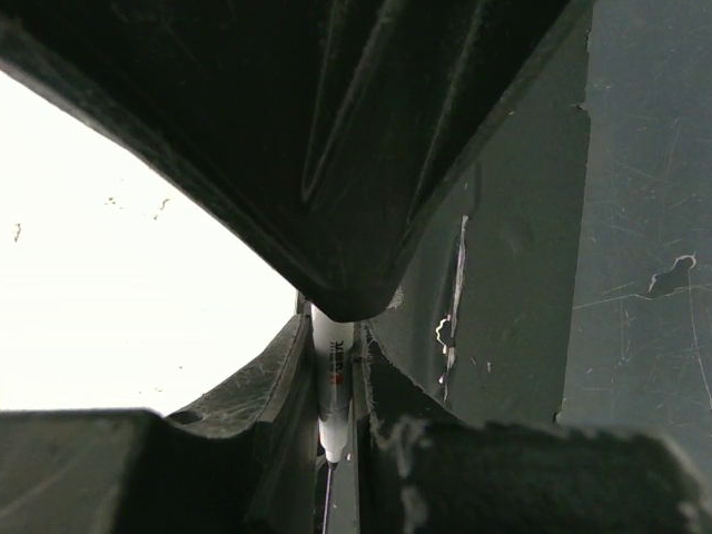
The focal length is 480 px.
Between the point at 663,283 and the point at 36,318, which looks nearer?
the point at 36,318

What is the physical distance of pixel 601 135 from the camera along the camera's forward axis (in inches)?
11.24

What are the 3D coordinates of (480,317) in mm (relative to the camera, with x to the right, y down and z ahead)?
(72, 30, 281)

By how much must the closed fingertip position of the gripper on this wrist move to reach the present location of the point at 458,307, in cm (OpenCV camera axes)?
(6.7, 0.5, 13.1)

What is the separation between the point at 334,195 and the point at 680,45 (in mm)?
316

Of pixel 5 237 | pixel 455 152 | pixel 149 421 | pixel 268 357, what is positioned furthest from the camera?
pixel 5 237

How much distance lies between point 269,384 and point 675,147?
30.3 cm

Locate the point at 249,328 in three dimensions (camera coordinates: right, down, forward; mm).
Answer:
(-60, 35, 272)

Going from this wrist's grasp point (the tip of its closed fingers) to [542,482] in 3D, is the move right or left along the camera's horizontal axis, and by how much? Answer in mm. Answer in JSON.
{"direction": "right", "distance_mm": 19}

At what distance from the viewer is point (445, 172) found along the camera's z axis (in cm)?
7.6

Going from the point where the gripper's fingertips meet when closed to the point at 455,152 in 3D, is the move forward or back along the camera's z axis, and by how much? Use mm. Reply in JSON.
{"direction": "back", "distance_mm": 76}

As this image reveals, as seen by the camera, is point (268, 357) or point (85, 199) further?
point (85, 199)

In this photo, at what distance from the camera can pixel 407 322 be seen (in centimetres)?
27.9

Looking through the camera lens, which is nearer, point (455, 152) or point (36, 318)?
point (455, 152)

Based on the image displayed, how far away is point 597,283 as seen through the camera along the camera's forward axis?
0.287 meters

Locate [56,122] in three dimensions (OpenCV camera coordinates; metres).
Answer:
(-0.165, -0.079, 0.261)

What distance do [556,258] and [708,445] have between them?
152 millimetres

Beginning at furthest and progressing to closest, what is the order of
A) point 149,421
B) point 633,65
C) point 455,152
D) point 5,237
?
point 633,65 → point 5,237 → point 455,152 → point 149,421

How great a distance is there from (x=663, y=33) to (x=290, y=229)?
31.8 cm

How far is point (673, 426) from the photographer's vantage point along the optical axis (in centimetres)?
29.2

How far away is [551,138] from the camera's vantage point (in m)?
0.283

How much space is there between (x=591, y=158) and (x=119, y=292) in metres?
0.282

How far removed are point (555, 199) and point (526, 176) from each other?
0.073 feet

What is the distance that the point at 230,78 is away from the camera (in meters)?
0.056

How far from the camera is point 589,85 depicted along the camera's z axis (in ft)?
0.933

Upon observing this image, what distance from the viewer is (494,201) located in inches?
11.06

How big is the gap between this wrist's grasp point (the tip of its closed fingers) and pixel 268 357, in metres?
0.046
